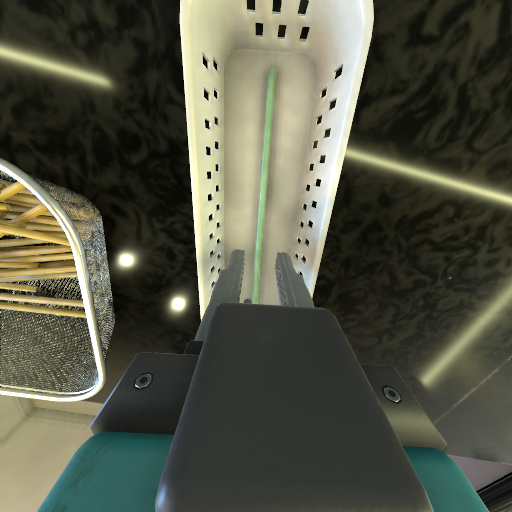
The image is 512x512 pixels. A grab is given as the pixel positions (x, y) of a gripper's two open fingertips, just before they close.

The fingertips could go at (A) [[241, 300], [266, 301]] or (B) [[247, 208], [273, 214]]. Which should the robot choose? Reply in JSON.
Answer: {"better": "B", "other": "off_balance"}

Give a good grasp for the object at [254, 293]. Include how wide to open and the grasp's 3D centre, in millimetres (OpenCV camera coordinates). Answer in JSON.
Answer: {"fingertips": [[245, 210], [276, 212]], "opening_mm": 31, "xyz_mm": [5, -46, 195]}

